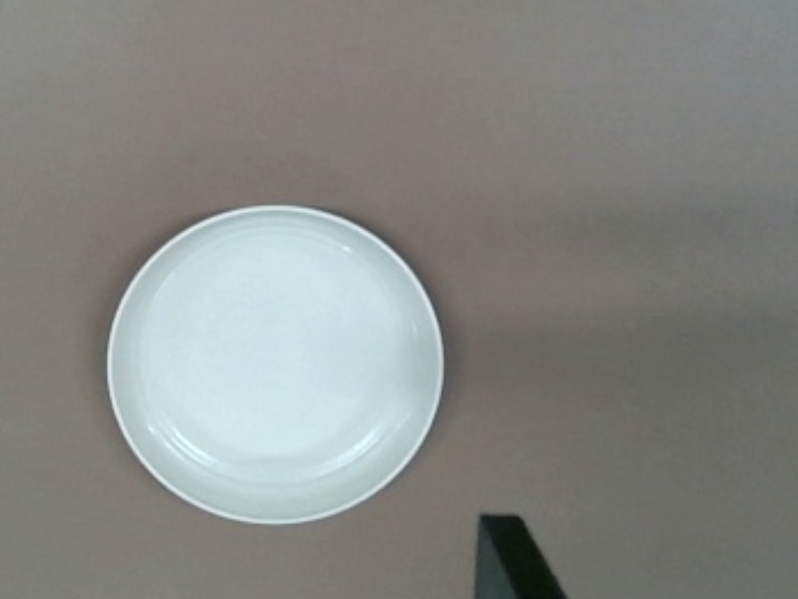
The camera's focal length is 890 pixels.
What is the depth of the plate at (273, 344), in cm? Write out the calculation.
Actual size ≈ 19.8 cm
Edges: (108, 364), (442, 364)
Size in pixels = 442 - 108 = 334 px
Depth = focal length · actual size / size in pixels = 890 · 19.8 / 334 = 52.8 cm
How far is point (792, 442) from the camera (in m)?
0.555
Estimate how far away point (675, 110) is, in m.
0.519
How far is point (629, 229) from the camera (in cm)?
53.2
